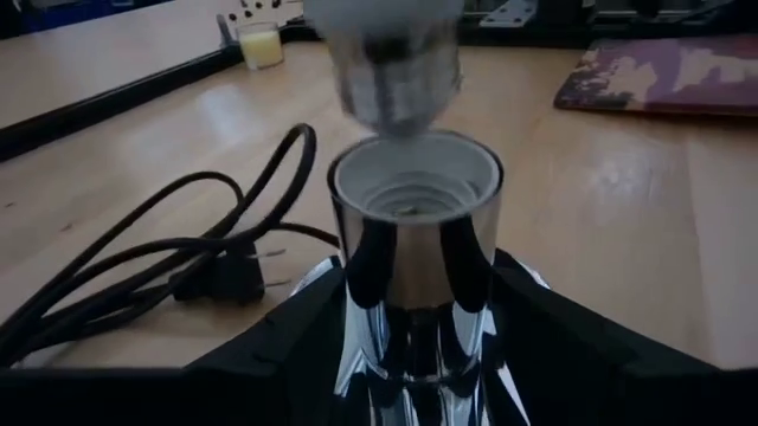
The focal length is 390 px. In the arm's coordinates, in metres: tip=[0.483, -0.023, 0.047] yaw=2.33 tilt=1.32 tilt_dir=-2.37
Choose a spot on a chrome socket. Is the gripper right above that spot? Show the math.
Chrome socket: at (413, 255)
Spot straight below the gripper: (417, 283)
Error right in the image ≈ -0.002 m
Error up in the image ≈ -0.018 m, after correcting for the viewing angle (in raw pixels, the point is above the landing spot)
Image right, in the arm's axes = (cos(yaw), sin(yaw)) = (cos(2.33), sin(2.33)) = (-0.688, 0.725)
Image up, in the arm's axes = (-sin(yaw), cos(yaw)) = (-0.725, -0.688)
Move = error right · image right + error up · image up = -0.002 · (-0.688, 0.725) + (-0.018) · (-0.725, -0.688) = (0.014, 0.011) m
New position = tip + move = (0.483, -0.023) + (0.014, 0.011) = (0.497, -0.012) m
Length of the move = √(0.014² + 0.011²) = 0.018 m
Lined up (within 0.02 m)? 0.018 < 0.02, so yes
